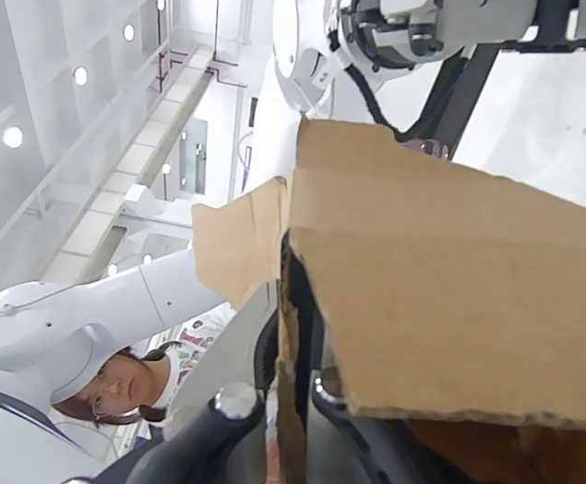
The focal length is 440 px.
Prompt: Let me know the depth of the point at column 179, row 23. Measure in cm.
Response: From the viewpoint of this photo, the point at column 179, row 23 is 637.2 cm away.

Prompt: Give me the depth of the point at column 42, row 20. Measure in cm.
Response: The camera sees the point at column 42, row 20 at a depth of 459.2 cm.

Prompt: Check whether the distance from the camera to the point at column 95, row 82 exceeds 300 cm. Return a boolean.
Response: true

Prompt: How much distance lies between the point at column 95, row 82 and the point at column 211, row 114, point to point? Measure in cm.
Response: The point at column 95, row 82 and the point at column 211, row 114 sit about 148.8 cm from each other.

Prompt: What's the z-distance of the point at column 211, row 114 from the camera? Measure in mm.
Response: Along the camera's viewing axis, the point at column 211, row 114 is 6086 mm out.

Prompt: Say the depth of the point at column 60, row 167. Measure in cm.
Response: In camera coordinates, the point at column 60, row 167 has a depth of 535.0 cm.

